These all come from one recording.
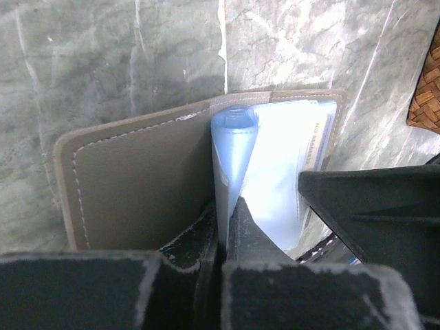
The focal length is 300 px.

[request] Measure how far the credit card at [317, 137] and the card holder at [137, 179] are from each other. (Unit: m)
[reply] 0.109 m
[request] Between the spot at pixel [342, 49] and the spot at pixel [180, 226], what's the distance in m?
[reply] 0.132 m
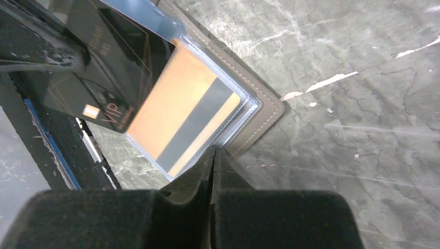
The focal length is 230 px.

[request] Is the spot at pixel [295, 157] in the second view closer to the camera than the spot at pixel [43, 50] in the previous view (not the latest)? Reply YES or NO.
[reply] NO
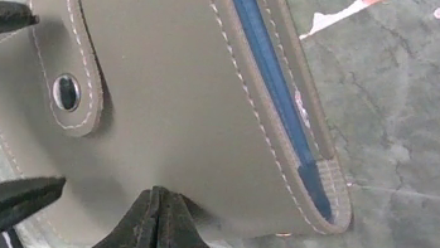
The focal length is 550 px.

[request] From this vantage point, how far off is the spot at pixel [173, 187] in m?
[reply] 0.139 m
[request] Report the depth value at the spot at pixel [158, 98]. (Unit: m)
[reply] 0.130 m
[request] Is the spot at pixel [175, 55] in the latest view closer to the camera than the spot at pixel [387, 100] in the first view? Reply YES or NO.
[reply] YES
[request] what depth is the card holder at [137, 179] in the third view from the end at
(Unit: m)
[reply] 0.120 m
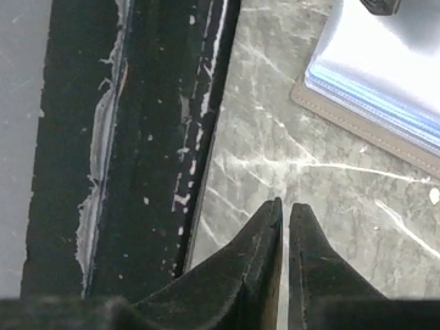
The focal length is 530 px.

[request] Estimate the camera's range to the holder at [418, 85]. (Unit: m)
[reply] 0.255 m
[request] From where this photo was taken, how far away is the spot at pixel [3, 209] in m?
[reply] 0.400 m
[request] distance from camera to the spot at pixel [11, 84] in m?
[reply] 0.377 m
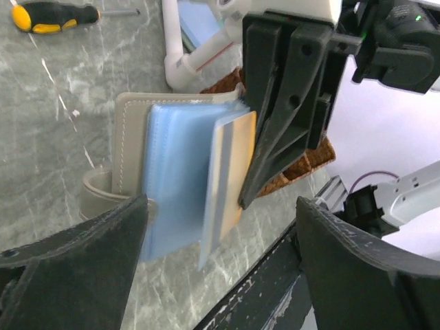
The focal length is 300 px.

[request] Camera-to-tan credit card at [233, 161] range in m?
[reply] 0.180 m
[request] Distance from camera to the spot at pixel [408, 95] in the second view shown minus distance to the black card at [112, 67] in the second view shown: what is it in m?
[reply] -0.031 m
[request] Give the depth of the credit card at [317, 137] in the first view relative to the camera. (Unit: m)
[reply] 0.175 m
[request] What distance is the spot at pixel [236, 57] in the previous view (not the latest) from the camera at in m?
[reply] 0.311 m
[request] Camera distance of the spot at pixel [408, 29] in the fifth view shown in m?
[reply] 0.238 m
